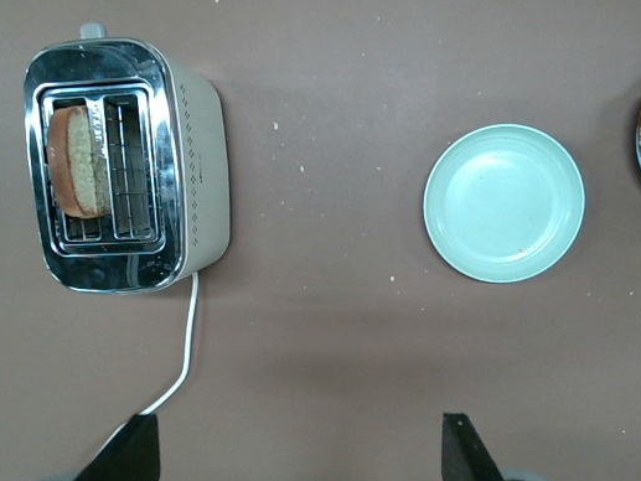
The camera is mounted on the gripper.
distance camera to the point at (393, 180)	623 mm.
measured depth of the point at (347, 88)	615 mm.
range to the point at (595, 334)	622 mm.
